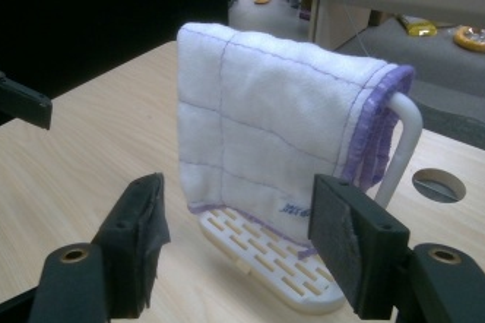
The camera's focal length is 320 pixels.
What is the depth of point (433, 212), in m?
0.316
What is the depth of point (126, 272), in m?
0.070
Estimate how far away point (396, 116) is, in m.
0.149
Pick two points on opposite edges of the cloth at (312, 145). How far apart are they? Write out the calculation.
Real size ≈ 12.9 cm
Edges: (179, 115), (385, 162)
Size in pixels = sqrt((385 - 179)^2 + (162 - 115)^2) = 211 px
